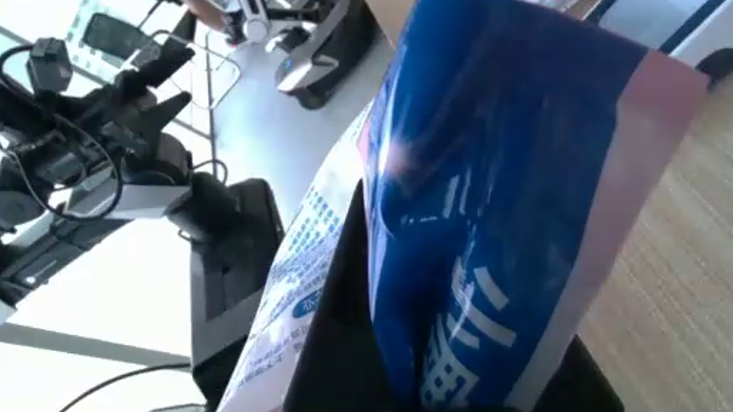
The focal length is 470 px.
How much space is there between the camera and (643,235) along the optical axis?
1.101 ft

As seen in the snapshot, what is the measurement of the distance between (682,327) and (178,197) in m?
0.53

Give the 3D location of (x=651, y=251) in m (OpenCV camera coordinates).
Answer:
(0.204, 0.033, 0.328)

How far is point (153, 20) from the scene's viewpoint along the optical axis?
9.860 ft

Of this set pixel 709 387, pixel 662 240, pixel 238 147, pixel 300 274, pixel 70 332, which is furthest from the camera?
pixel 238 147

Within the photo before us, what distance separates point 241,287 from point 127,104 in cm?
25.0

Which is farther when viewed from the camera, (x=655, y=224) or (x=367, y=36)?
(x=367, y=36)

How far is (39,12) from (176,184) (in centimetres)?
308.9

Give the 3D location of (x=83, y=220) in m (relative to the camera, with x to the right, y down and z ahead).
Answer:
(-0.334, 0.017, 0.551)

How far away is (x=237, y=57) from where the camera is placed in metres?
3.38

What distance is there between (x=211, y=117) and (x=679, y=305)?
3.32 metres

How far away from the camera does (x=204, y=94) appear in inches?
133.60

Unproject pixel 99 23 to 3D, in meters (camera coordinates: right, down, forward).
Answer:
(-1.615, -1.105, 2.835)

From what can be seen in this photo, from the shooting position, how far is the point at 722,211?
12.06 inches

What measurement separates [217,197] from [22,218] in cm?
21.7

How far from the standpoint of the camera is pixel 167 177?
56.6cm

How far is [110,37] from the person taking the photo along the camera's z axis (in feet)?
9.45

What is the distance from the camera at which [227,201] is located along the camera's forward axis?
636 millimetres

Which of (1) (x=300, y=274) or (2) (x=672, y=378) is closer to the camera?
(1) (x=300, y=274)

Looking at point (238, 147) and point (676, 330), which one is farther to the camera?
point (238, 147)

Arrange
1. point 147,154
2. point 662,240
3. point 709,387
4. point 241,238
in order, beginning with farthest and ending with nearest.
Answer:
1. point 241,238
2. point 147,154
3. point 662,240
4. point 709,387

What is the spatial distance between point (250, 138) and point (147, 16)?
1118mm

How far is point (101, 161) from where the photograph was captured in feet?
1.73
